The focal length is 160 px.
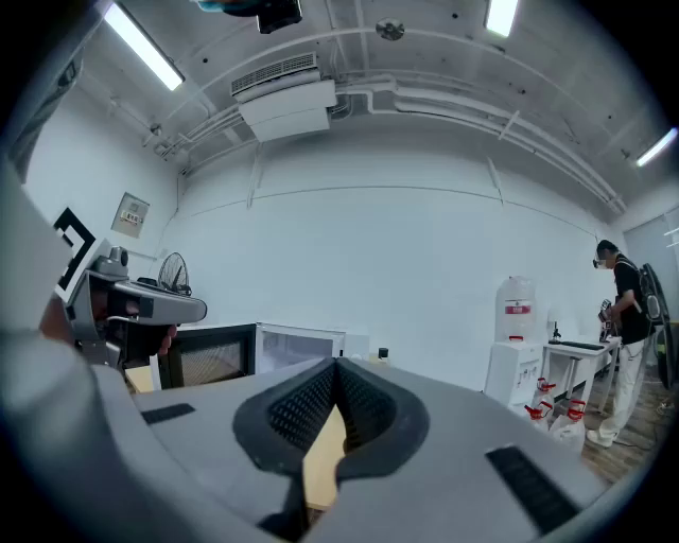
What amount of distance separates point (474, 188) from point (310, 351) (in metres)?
1.981

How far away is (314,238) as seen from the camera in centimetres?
131.6

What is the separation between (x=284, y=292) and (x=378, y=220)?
0.972m

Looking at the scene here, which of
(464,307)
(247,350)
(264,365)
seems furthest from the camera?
(464,307)

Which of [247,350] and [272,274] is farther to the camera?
[272,274]

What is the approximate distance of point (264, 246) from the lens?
4.518 feet

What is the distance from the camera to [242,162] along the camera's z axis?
1.650 m

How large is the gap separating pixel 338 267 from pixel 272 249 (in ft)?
2.071

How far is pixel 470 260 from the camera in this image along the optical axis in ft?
3.561

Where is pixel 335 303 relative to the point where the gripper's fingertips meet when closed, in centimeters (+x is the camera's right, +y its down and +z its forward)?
(-2.0, 15.6, 109.2)

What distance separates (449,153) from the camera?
4.215 ft

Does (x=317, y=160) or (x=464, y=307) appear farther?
(x=317, y=160)

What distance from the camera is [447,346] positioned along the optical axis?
1.012 metres

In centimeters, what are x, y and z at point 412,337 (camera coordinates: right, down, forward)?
(53.2, 45.0, 107.2)

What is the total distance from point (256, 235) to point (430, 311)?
1.637 meters

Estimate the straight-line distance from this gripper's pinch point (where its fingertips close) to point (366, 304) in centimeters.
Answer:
108.8

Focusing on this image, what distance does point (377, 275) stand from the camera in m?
1.186

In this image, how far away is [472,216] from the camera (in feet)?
3.742

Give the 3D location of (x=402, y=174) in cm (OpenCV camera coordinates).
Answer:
(59.7, -96.1, 130.8)

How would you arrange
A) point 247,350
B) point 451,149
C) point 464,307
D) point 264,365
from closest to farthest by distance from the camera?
point 247,350 → point 264,365 → point 464,307 → point 451,149

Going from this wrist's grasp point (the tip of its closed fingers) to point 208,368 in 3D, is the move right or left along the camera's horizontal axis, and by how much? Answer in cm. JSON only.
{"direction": "left", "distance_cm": 37.1}

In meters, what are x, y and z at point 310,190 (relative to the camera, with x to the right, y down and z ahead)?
(-0.277, -0.821, 1.411)

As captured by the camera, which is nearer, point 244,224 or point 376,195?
point 376,195

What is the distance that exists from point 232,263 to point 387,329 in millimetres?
1520

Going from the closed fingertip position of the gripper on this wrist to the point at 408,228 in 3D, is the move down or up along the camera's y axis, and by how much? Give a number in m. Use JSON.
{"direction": "up", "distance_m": 0.439}

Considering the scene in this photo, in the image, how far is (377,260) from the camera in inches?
47.44

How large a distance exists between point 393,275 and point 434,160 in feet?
4.317
